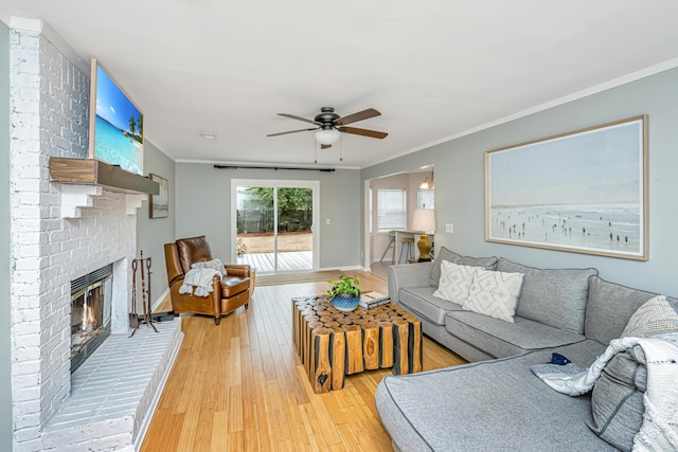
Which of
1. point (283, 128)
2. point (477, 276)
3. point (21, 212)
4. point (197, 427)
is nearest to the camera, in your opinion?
point (21, 212)

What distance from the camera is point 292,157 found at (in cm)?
553

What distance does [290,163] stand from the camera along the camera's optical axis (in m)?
6.25

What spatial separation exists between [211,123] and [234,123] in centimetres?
27

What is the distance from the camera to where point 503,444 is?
1.22m

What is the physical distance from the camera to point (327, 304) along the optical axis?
9.76 feet

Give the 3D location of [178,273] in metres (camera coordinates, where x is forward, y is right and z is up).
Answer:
(3.91, -2.06, -0.61)

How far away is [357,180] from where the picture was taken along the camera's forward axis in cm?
704

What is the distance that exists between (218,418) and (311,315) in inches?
38.9

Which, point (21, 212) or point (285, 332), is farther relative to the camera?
point (285, 332)

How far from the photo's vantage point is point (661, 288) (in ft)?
7.07

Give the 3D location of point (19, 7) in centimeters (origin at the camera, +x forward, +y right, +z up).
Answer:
(147, -154, 105)

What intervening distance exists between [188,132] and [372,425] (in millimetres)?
3771

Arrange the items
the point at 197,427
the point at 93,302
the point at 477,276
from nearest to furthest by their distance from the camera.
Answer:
the point at 197,427
the point at 93,302
the point at 477,276

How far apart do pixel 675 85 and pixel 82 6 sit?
3574 millimetres

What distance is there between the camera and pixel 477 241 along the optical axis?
3709 mm

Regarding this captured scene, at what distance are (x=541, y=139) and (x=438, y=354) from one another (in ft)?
7.49

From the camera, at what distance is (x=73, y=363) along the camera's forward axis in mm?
2086

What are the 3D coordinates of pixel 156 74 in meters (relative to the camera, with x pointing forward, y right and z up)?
(2.22, -1.33, 1.10)

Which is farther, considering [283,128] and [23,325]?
[283,128]

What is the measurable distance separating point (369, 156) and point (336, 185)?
1519 mm

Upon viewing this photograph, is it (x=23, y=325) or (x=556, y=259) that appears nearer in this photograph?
(x=23, y=325)

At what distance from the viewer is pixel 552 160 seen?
2.82 m
